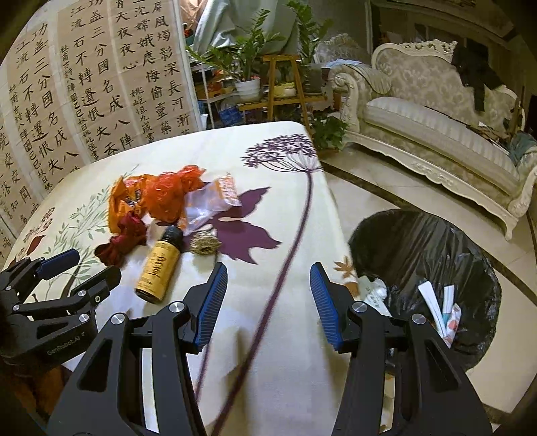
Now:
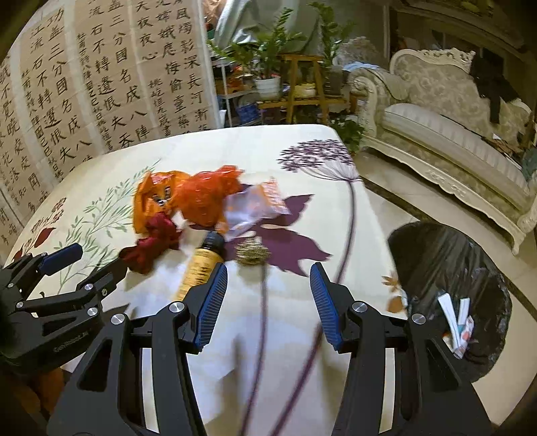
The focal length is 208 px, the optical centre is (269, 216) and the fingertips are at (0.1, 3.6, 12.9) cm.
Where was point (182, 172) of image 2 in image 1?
[152, 175]
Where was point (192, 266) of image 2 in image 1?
[151, 257]
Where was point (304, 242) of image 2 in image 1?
[256, 232]
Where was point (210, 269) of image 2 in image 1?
[164, 258]
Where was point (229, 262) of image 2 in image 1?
[186, 253]
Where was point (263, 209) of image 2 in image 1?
[218, 203]
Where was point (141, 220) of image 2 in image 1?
[115, 220]
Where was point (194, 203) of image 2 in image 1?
[156, 202]
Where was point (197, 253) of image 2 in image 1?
[156, 244]
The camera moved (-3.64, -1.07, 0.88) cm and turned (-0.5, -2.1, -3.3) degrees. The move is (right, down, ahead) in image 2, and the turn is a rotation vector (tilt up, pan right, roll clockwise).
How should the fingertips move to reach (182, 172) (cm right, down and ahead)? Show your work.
Same point in image 1: (152, 175)
Lens distortion: too large to triangulate
Estimated depth: about 24.0 cm
Right of the camera: about -10.9 cm
Down from the camera: about -5.5 cm
Offset = (right, down, depth) - fingertips = (-10.9, -5.5, 24.0) - (0.1, 3.6, 12.9) = (-11.0, -9.1, 11.1) cm
Between the fingers? no
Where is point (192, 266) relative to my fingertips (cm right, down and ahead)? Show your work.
Same point in image 1: (151, 257)
Lens distortion: too large to triangulate
Estimated depth: about 14.6 cm
Right of the camera: about -5.8 cm
Down from the camera: about 3.8 cm
Offset = (right, down, depth) - fingertips = (-5.8, 3.8, 14.6) - (0.1, 3.6, 12.9) = (-5.9, 0.2, 1.7) cm
Between the fingers? no
